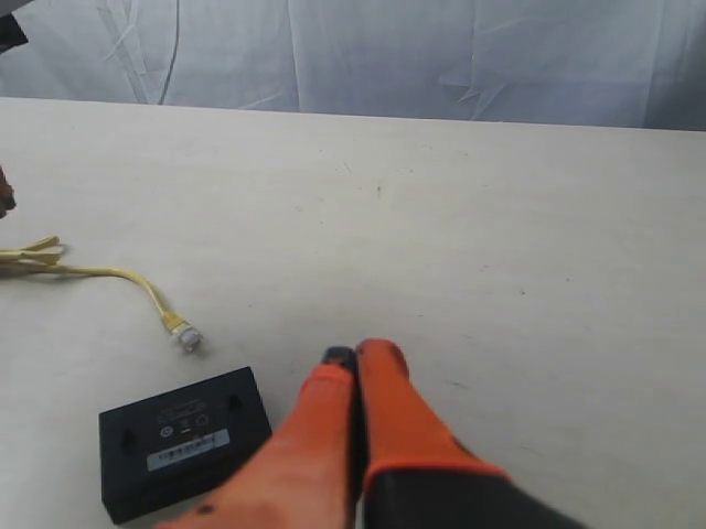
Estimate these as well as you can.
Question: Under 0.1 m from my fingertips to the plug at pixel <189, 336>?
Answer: No.

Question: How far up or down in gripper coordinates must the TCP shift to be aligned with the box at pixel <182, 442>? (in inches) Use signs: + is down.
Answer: 4.8

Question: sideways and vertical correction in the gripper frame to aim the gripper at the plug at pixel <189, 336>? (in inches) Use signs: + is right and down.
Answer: (-4.3, 4.5)

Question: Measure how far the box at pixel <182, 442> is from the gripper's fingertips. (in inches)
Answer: 7.7

